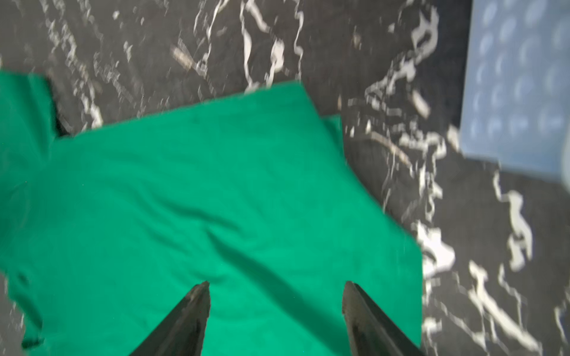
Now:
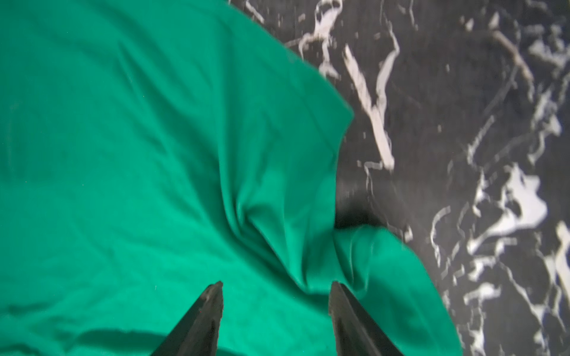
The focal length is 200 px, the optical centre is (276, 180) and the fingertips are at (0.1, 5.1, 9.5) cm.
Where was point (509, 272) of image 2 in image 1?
[444, 307]
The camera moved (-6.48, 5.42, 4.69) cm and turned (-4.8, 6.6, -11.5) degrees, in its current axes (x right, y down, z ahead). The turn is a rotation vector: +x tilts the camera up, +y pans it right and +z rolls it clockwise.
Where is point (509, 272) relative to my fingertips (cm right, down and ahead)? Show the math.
Same point in image 1: (444, 307)
Lens distortion: small
With the camera's turn undone = (444, 307) rotated by (4.8, -6.6, 11.5) degrees = (378, 301)
Shift in x = 378 - 509 = -131 px
Pixels from centre = 378 - 276 = 102 px
Depth = (focal length * move right - pixels from centre * move ahead) / shift = (200 * (-6.48) - 102 * 4.69) / (-131) = (-1296 - 478.38) / (-131) = -1774.38 / (-131) = 13.5 cm
Right of the camera: about 15.8 cm
Down from the camera: about 5.8 cm
Offset = (right, down, depth) - fingertips = (15.8, 5.8, 13.5) - (0.1, 5.1, 9.5) = (15.7, 0.7, 4.0) cm
Between the fingers? no
